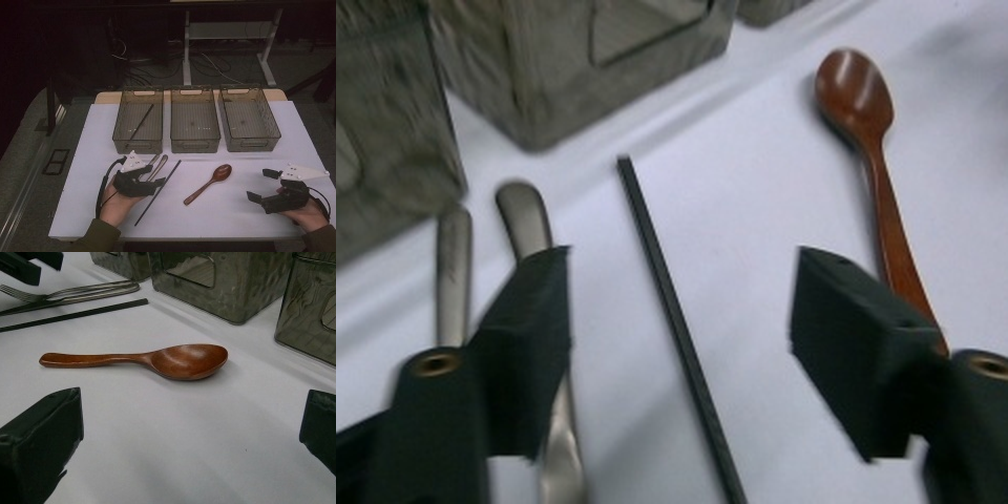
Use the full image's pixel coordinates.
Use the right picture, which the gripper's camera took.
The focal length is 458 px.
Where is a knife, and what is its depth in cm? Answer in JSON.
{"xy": [525, 217], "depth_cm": 18.2}
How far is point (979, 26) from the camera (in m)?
0.330
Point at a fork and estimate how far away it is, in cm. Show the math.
Position in the image: (452, 276)
Opposite edges: (437, 274), (471, 274)
Apparent size = 471 - 437 = 34 px
True size: about 1.2 cm
Distance from the camera = focal length * true size / apparent size = 458 * 1.2 / 34 = 16.2 cm
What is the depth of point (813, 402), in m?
0.153
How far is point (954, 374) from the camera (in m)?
0.064
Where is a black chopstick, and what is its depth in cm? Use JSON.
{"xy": [675, 315], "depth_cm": 16.6}
